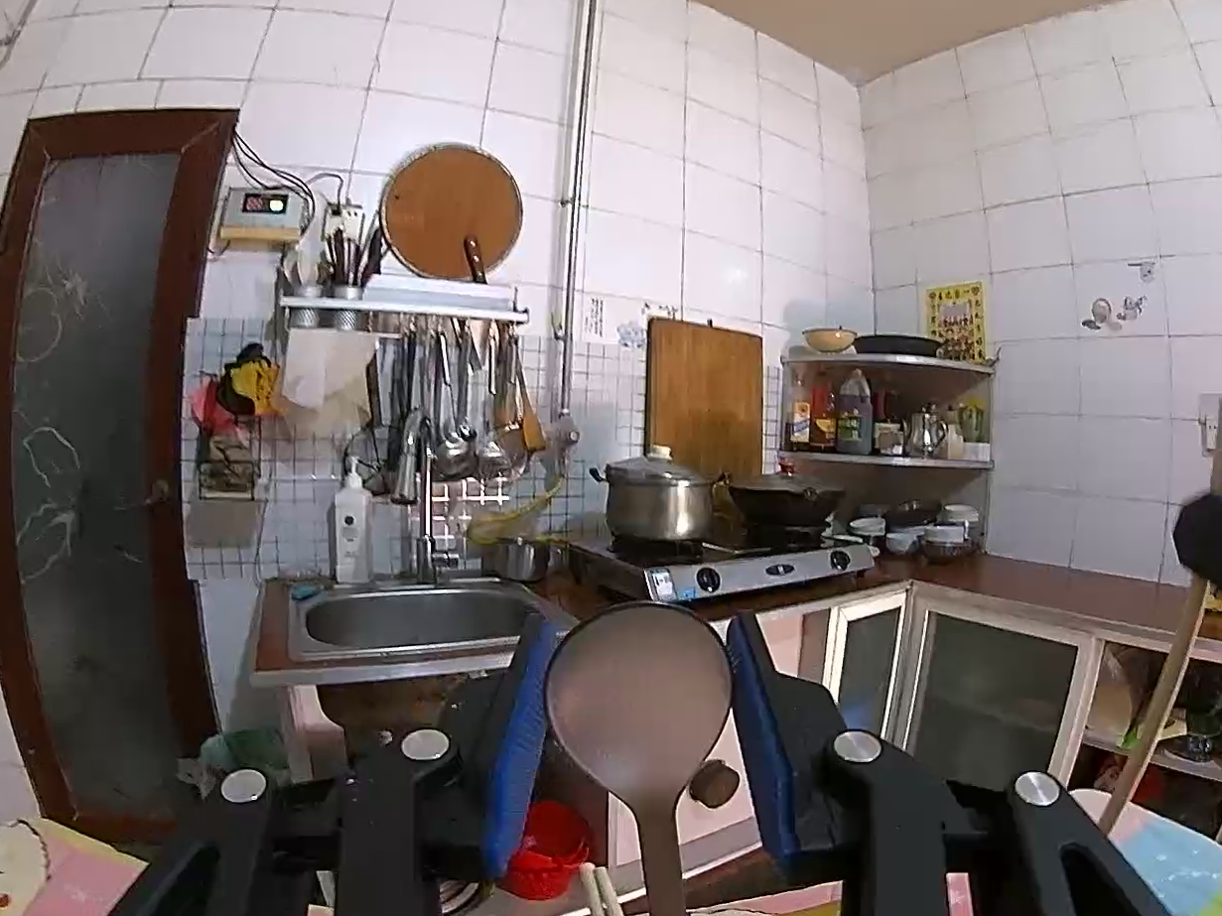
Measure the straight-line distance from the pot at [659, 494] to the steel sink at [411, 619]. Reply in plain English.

Somewhere around 568 mm.

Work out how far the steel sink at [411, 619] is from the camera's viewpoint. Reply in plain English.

The depth is 1072 mm.

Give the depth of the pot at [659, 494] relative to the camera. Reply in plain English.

Depth: 1297 mm.

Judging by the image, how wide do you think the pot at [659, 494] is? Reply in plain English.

Looks like 234 mm.

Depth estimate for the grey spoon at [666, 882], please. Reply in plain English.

Around 91 mm.

